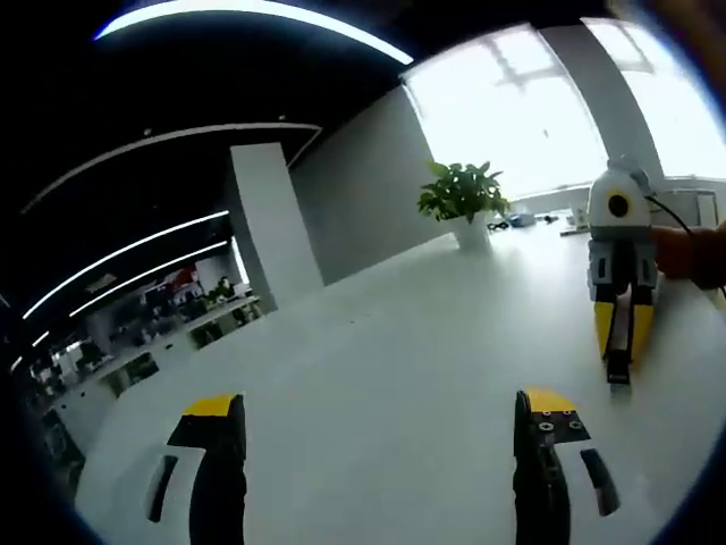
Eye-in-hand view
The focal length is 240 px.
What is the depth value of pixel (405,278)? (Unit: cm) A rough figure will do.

72cm

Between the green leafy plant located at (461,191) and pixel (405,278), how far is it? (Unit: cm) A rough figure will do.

39cm

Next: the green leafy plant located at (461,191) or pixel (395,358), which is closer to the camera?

pixel (395,358)

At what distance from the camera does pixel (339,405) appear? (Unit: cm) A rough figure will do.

23cm

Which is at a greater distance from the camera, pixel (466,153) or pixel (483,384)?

pixel (466,153)

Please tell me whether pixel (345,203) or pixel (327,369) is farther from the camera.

pixel (345,203)

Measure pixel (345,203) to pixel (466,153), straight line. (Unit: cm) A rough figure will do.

172cm

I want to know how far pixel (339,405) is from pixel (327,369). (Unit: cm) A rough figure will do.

9cm

